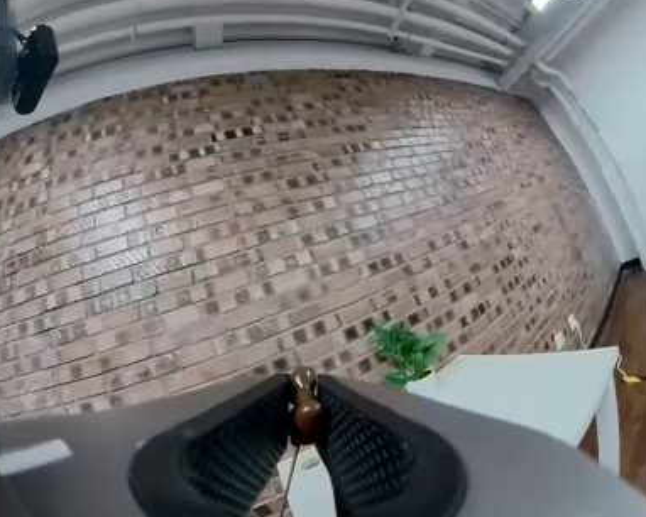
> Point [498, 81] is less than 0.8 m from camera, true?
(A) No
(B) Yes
A
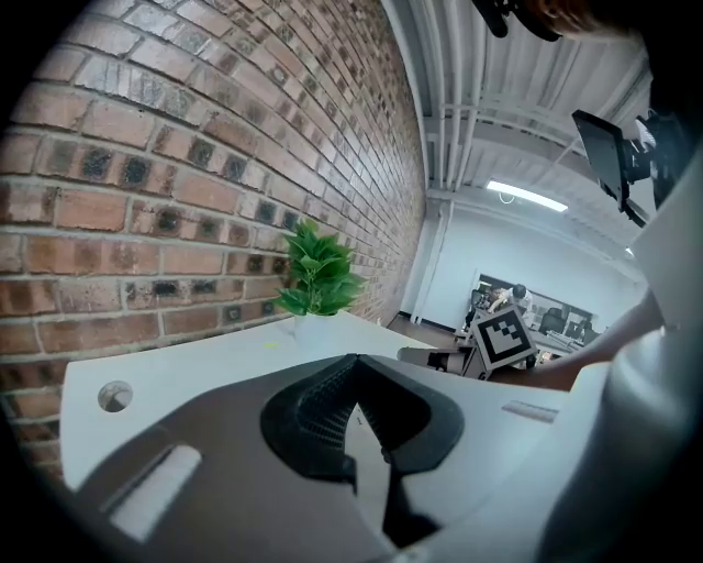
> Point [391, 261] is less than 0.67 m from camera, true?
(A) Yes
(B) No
B
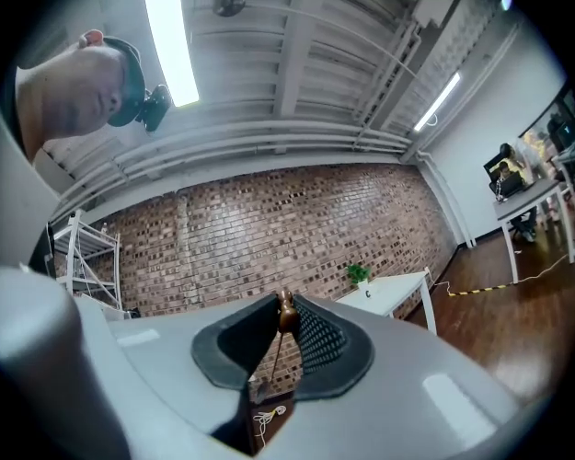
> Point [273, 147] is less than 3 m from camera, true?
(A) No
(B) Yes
B
